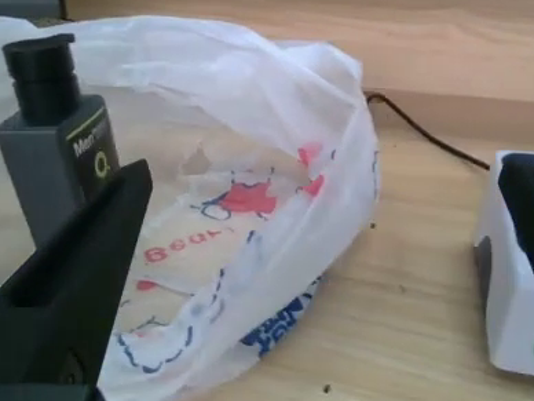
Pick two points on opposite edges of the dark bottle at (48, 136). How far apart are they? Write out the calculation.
Physical size ≈ 6.0 cm
Endpoints: (1, 152), (107, 117)
Size in pixels = sqrt((107 - 1)^2 + (152 - 117)^2) = 112 px
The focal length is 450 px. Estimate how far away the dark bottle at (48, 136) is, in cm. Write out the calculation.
Depth = focal length * physical size / size in pixels = 450 * 6.0 / 112 = 24.1 cm
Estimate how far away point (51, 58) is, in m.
0.234
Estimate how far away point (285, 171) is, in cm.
36.5
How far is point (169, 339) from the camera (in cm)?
18.4
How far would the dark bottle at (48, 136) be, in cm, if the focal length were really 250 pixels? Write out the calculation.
Depth = focal length * physical size / size in pixels = 250 * 6.0 / 112 = 13.4 cm
